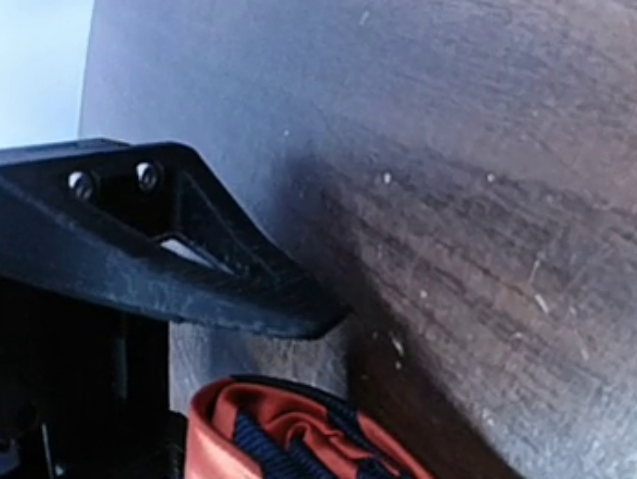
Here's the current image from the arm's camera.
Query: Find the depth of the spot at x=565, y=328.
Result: 0.077 metres
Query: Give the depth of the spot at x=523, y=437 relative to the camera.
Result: 0.083 metres
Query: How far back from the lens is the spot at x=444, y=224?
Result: 0.099 metres
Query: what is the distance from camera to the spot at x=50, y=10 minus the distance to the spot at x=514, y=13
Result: 0.476 metres
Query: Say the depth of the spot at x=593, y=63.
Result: 0.072 metres
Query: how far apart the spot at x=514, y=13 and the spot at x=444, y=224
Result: 0.035 metres
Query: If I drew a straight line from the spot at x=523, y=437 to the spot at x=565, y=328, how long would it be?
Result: 0.018 metres
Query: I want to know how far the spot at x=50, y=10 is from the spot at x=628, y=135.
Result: 0.618 metres
